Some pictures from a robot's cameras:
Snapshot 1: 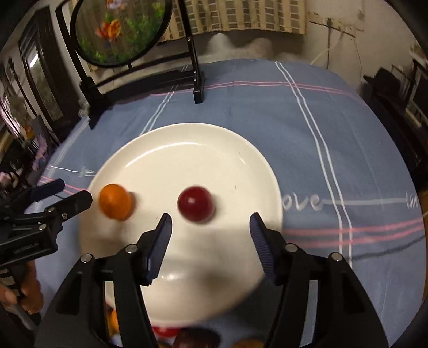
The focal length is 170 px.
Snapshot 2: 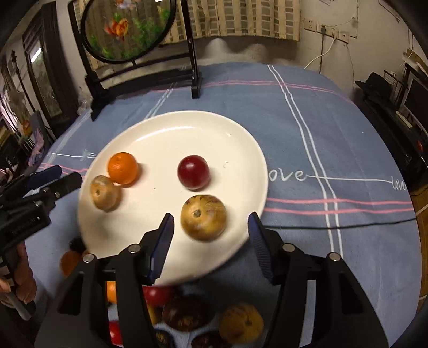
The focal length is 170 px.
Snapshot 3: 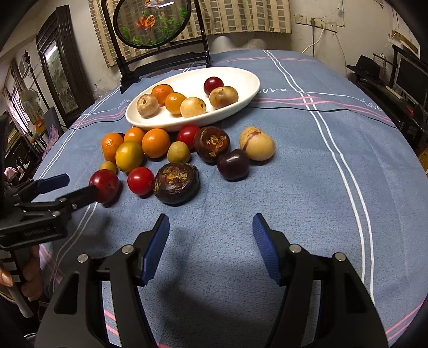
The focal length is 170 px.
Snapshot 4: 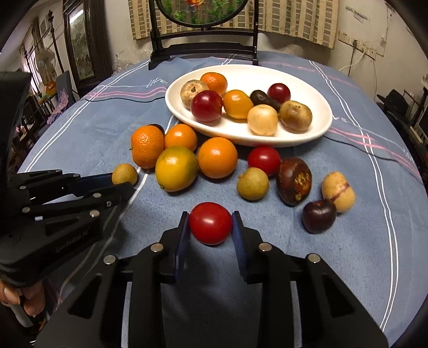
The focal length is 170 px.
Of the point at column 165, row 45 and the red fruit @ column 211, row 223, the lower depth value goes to the red fruit @ column 211, row 223.
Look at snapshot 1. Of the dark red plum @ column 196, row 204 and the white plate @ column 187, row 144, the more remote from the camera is the white plate.
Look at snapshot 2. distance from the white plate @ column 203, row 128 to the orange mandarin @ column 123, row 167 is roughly 13 centimeters
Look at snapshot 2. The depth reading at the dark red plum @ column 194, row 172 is 18 centimeters.
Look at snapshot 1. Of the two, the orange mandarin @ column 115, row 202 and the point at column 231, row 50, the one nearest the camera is the orange mandarin @ column 115, row 202.
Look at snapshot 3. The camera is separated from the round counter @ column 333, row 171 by 14 centimeters.
